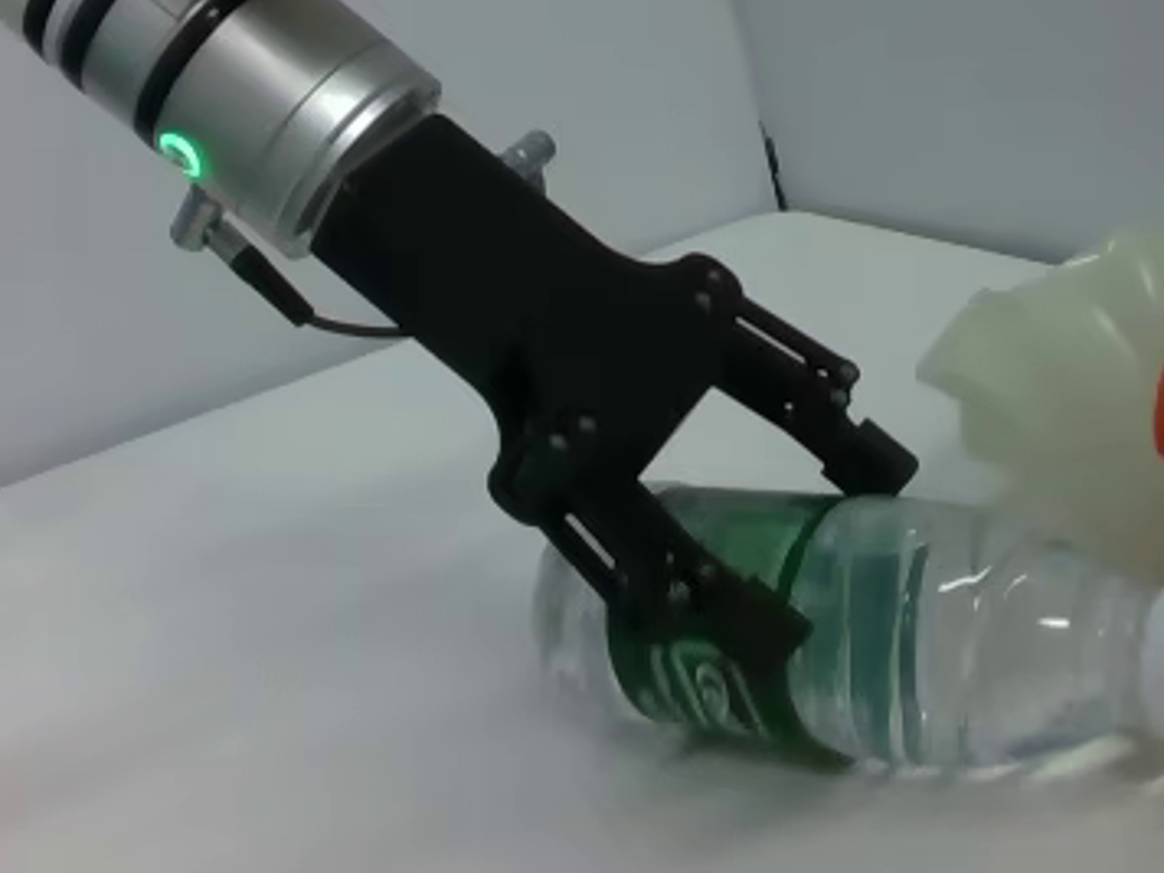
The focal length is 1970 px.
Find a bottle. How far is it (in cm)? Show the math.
Position in the image: (969, 649)
Edges: (883, 768), (912, 501)
Apparent span = sqrt((912 - 883)**2 + (768 - 501)**2) = 269 px
Physical span ~ 6.1 cm
Distance from the camera = focal length * physical span / apparent span = 1970 * 6.1 / 269 = 44.7 cm
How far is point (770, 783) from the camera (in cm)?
47.5
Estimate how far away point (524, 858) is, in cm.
46.9
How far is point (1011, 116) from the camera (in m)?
0.816
